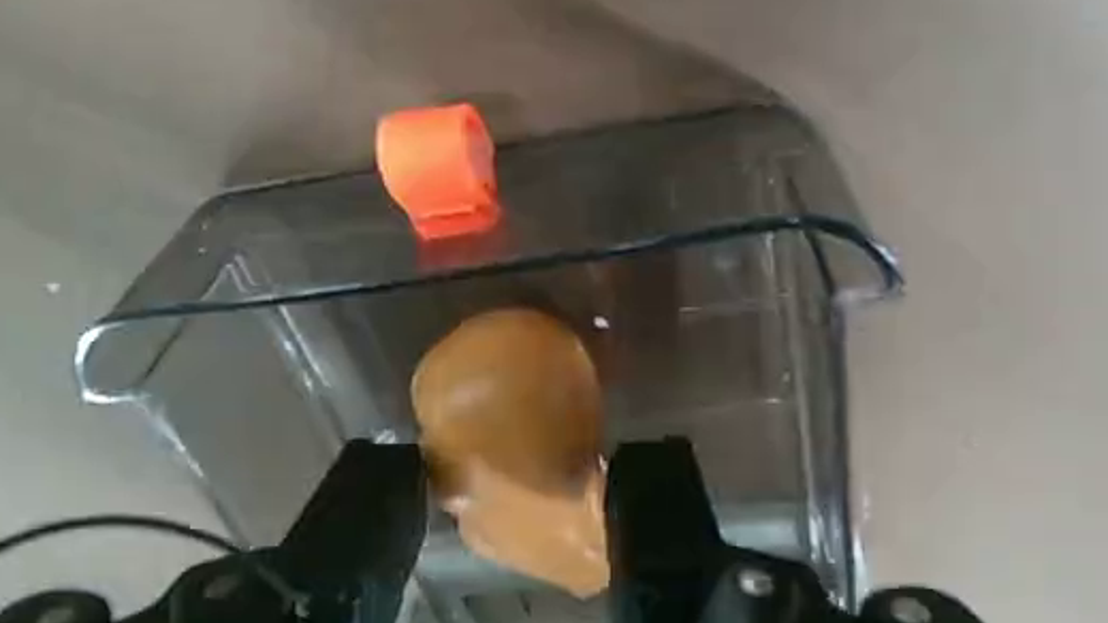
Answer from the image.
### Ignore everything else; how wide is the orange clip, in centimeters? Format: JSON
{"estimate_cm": 1.8}

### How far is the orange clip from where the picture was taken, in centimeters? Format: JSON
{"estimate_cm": 12.7}

